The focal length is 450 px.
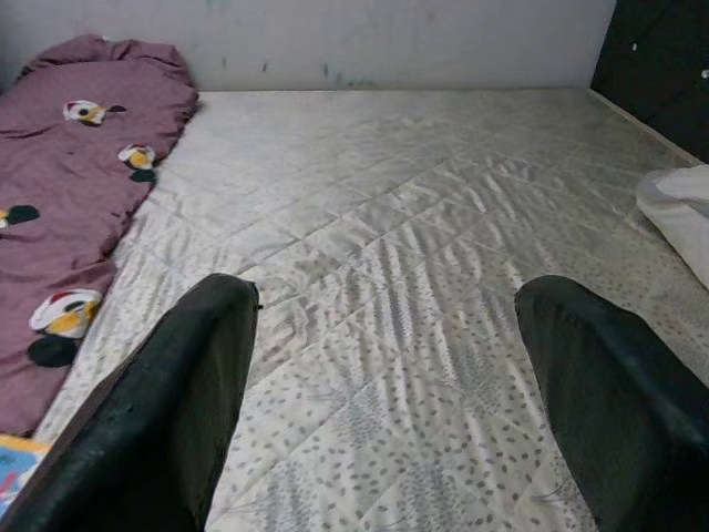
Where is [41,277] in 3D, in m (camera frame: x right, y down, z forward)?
(-0.445, 0.022, 0.648)

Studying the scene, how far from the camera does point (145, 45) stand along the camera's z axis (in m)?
1.22

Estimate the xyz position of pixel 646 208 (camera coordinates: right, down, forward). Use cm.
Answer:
(49.6, -9.1, 76.6)

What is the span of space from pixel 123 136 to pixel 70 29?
489mm

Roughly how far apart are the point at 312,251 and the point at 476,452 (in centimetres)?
39.2

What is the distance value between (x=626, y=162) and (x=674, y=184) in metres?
0.30

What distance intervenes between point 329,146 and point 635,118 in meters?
0.81

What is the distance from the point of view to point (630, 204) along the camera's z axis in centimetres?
86.2

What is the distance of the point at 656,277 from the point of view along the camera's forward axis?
2.284 feet

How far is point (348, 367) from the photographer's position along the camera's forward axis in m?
0.55

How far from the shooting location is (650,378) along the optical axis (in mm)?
64

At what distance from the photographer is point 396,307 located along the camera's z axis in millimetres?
634

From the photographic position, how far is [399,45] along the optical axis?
1291 millimetres

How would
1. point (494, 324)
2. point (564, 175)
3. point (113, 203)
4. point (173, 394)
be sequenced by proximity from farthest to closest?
point (564, 175), point (113, 203), point (494, 324), point (173, 394)

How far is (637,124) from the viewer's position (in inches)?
45.29

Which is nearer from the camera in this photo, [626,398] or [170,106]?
[626,398]

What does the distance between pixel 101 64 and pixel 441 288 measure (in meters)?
1.09

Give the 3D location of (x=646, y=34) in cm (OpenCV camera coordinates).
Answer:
(73.2, -56.8, 113.3)

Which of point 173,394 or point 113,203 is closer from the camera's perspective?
point 173,394

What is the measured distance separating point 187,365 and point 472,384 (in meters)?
0.51

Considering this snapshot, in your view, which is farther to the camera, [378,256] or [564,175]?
[564,175]

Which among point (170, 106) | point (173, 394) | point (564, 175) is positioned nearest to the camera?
point (173, 394)

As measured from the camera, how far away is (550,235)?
0.78 meters
